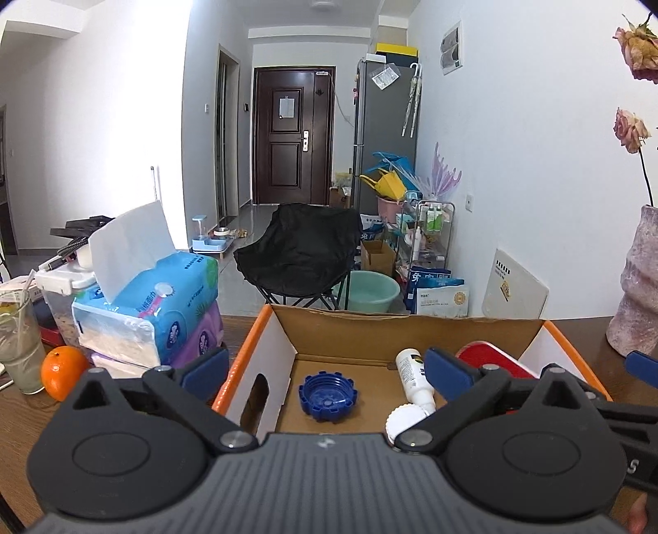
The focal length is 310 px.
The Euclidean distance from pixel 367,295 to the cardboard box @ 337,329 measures 151.2 cm.
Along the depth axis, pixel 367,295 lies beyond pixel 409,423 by 158.7 cm.
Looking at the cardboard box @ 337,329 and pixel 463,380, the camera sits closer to pixel 463,380.
